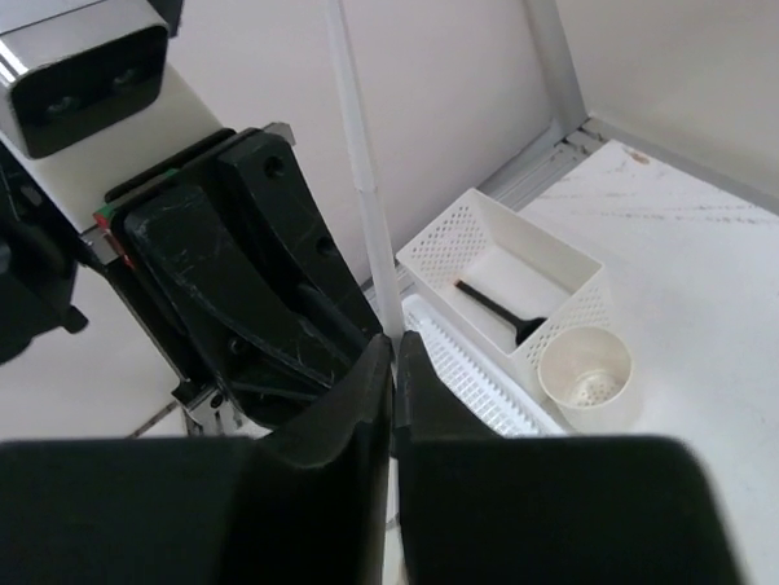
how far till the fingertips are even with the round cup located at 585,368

~154 mm

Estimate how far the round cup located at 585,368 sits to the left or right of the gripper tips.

right: 160 mm

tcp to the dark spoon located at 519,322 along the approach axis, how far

~236 mm

